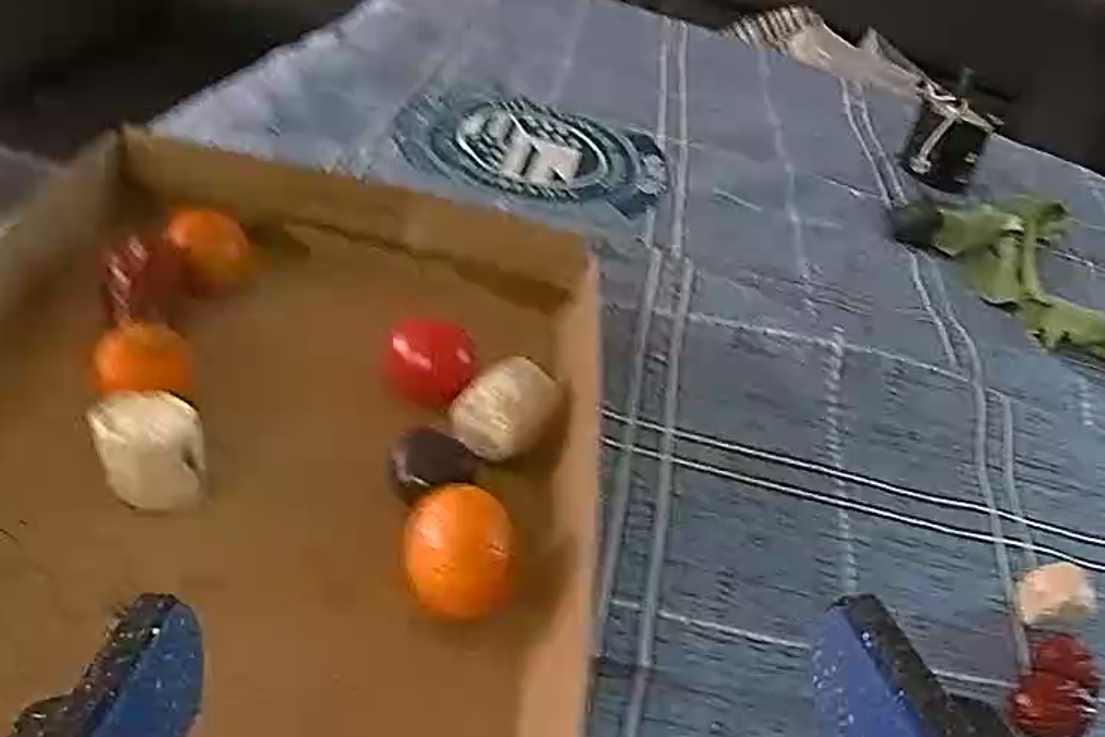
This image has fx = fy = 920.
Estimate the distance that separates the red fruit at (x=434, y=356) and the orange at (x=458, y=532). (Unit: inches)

They're about 3.3 in apart.

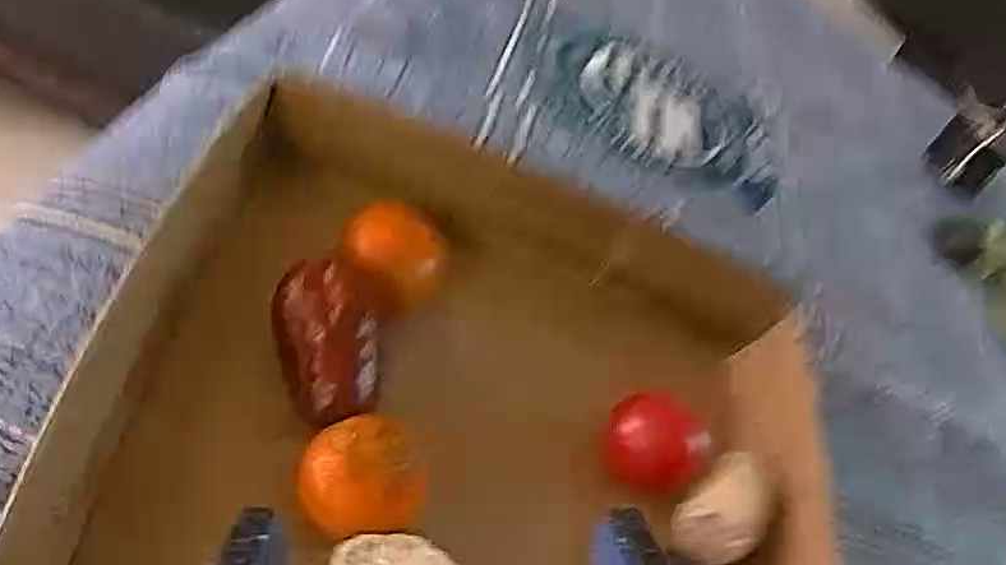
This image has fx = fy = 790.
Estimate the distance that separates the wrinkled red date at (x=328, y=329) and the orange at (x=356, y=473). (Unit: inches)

They're about 1.6 in apart.

